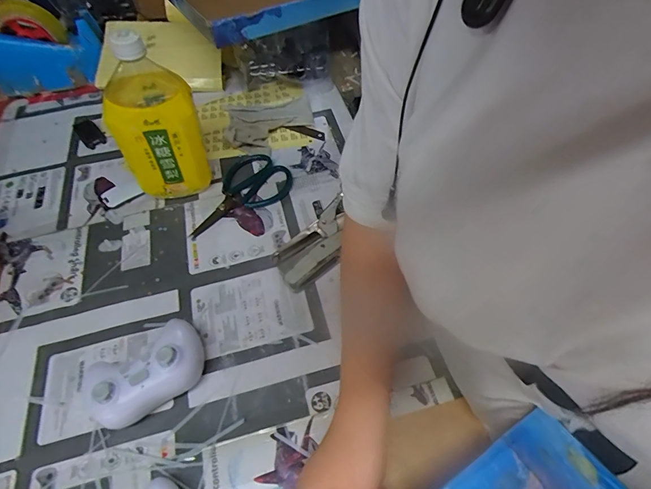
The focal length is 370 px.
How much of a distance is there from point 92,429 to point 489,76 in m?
0.441

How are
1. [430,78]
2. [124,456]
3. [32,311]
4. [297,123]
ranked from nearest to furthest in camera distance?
1. [430,78]
2. [124,456]
3. [32,311]
4. [297,123]

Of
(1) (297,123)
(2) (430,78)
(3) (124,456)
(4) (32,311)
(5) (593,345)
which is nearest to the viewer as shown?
(5) (593,345)

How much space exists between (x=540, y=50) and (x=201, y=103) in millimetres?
592

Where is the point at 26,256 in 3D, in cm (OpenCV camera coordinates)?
(-38.8, 1.6, 47.8)

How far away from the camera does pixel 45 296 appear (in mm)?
445

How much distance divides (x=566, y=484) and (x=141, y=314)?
43.3cm

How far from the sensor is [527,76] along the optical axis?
0.145 metres

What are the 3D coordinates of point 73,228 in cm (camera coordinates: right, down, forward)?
(-34.0, -2.1, 49.7)

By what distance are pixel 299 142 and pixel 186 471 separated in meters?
0.443

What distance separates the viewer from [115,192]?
51.5 centimetres

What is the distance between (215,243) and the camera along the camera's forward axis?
471mm

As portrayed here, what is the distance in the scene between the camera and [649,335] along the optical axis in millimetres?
126

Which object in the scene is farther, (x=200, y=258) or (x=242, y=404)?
(x=200, y=258)

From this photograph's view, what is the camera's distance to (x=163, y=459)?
0.342 meters

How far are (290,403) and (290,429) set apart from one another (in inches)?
0.93

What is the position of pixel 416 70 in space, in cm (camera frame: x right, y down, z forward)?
(4.9, -9.4, 20.0)

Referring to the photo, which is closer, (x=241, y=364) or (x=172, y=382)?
(x=172, y=382)

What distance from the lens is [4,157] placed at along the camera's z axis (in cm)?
57.9

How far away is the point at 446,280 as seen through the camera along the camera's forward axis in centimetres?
20.2

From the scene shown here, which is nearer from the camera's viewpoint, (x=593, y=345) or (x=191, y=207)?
(x=593, y=345)

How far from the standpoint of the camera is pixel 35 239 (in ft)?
1.619

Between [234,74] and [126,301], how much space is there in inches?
17.54
